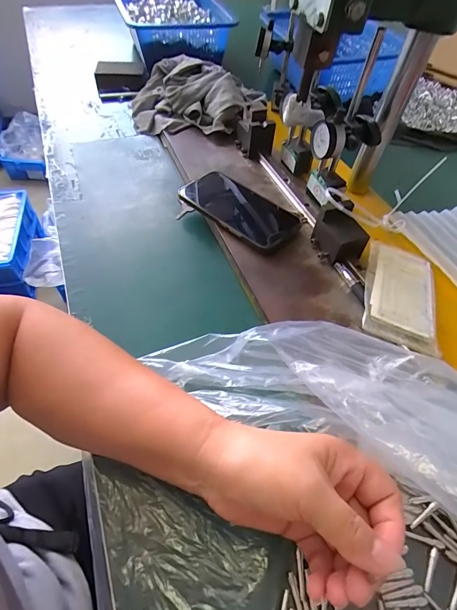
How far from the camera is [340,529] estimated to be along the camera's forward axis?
0.626 ft

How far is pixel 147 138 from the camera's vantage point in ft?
2.008

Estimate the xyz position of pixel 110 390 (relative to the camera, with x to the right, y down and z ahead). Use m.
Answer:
(-0.084, 0.061, 0.249)

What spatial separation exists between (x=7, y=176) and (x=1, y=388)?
6.705ft

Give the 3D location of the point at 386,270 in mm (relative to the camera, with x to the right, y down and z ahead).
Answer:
(177, -38, 389)

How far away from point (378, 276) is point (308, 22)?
0.249m

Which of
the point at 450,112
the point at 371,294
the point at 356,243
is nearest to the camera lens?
the point at 371,294

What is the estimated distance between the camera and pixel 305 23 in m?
0.326

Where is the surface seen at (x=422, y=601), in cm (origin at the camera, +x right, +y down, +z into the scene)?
(13.2, 20.1, 23.6)

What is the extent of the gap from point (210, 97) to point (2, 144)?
73.90 inches

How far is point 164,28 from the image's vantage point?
0.665 m

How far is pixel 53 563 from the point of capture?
0.357m

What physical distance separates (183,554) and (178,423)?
9.8 cm

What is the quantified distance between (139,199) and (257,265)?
0.719 ft

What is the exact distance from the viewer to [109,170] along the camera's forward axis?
54.2cm

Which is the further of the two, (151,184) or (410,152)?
(410,152)

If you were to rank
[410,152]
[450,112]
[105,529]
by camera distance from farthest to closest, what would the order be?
[450,112] > [410,152] > [105,529]

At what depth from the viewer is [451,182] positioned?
0.549 m

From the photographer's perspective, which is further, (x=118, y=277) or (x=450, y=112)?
(x=450, y=112)

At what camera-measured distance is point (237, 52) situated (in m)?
0.756

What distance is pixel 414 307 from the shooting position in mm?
352

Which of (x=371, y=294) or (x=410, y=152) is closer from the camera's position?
(x=371, y=294)

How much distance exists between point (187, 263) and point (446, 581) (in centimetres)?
37.6
